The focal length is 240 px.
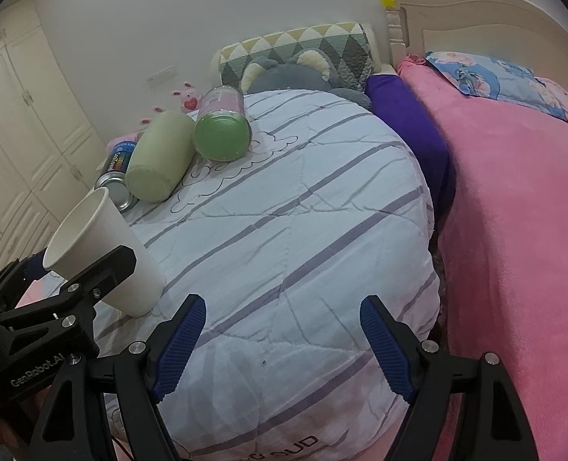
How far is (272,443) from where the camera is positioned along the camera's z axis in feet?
0.33

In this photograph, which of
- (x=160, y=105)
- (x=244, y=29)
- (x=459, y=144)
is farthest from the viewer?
(x=160, y=105)

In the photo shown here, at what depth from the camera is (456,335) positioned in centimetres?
37.0

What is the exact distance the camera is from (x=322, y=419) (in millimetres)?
106

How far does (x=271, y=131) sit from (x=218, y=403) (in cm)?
28.4

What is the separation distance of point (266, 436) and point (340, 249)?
12.4 cm

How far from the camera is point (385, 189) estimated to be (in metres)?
0.18

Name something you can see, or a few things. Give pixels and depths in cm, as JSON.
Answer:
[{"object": "cup", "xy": [104, 249], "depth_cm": 11.7}]

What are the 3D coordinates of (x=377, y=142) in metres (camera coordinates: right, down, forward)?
(0.093, -0.088, 0.220)

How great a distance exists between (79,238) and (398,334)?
0.535 feet

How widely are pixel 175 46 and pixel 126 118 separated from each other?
740 mm

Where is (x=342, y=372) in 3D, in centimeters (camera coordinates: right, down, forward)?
(3.2, 7.7, 11.4)

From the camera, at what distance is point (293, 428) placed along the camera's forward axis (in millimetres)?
102

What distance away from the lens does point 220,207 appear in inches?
8.40

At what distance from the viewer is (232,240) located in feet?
0.60

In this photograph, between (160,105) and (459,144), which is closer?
(459,144)

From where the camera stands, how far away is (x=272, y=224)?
0.597 ft

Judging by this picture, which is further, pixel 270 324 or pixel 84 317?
pixel 270 324
